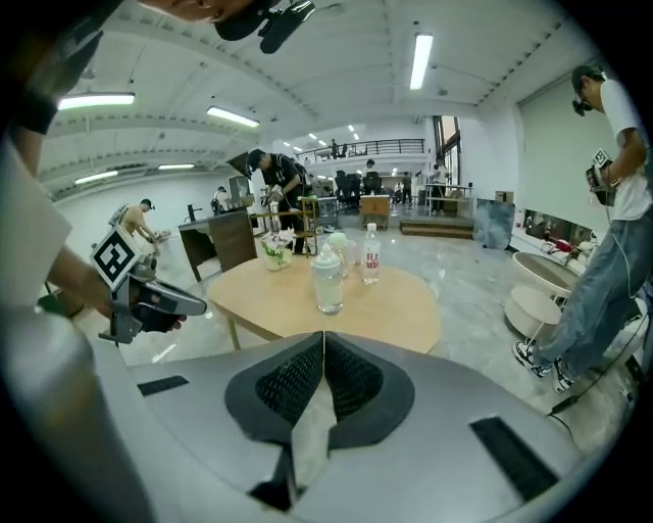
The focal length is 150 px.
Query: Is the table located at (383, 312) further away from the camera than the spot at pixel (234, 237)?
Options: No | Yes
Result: No
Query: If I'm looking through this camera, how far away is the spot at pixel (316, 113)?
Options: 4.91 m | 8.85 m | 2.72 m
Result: 2.72 m
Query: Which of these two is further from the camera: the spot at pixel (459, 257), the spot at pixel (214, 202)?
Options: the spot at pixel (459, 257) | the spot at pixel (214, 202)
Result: the spot at pixel (214, 202)
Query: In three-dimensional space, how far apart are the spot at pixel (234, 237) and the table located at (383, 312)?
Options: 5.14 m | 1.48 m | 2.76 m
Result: 1.48 m
